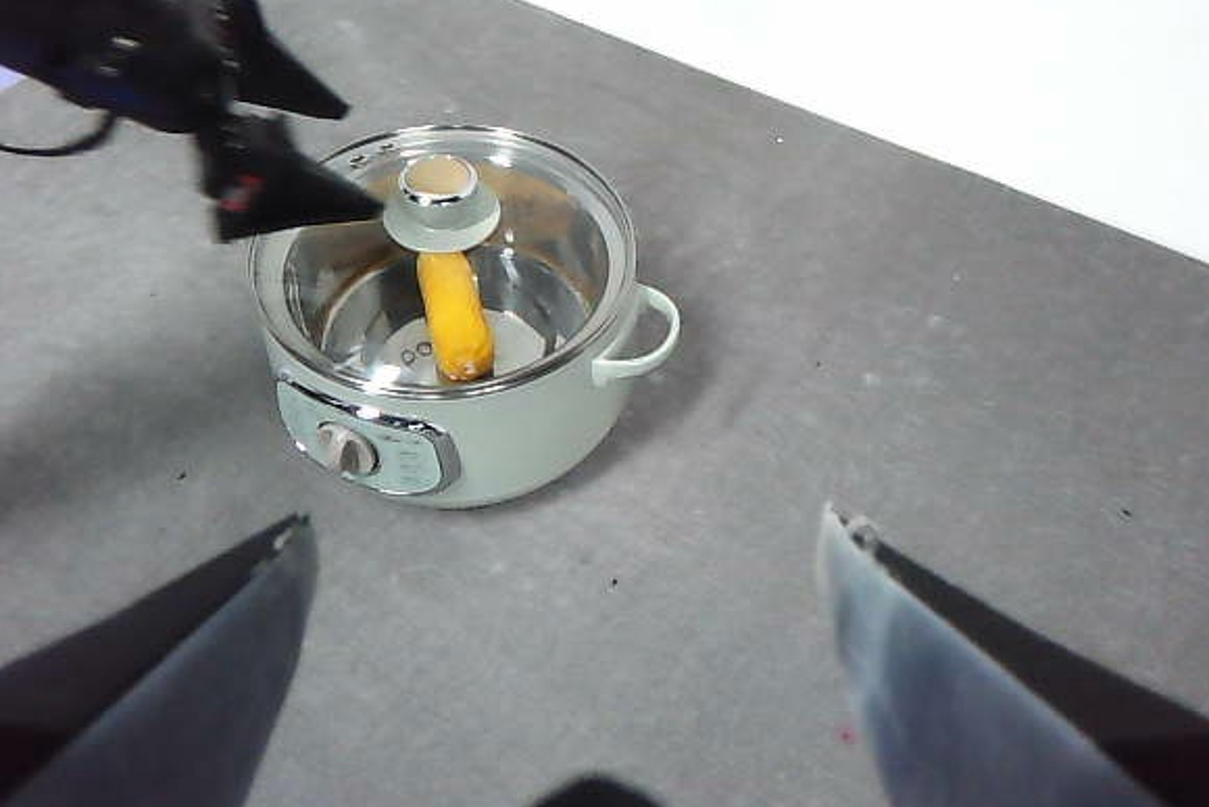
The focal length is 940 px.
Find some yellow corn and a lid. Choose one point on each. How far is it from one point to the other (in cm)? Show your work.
Yellow corn: pixel (457, 328), depth ~ 59.7 cm
Lid: pixel (536, 219), depth ~ 65.4 cm
Difference in the image plane ~ 9.1 cm
Depth difference = 65.4 - 59.7 = 5.7 cm
Straight-line distance = sqrt(difference in the image plane**2 + depth difference**2) = sqrt(9.1**2 + 5.7**2) = 10.7 cm
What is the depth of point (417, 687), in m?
0.544
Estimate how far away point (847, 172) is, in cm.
84.4
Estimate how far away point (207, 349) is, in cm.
69.9
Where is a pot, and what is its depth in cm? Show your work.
Pixel: (369, 411)
Opposite edges: (279, 402), (631, 219)
Apparent span = sqrt((631 - 279)**2 + (402 - 219)**2) = 397 px
Actual span ~ 24.2 cm
Distance = focal length * actual span / apparent span = 940 * 24.2 / 397 = 57.3 cm
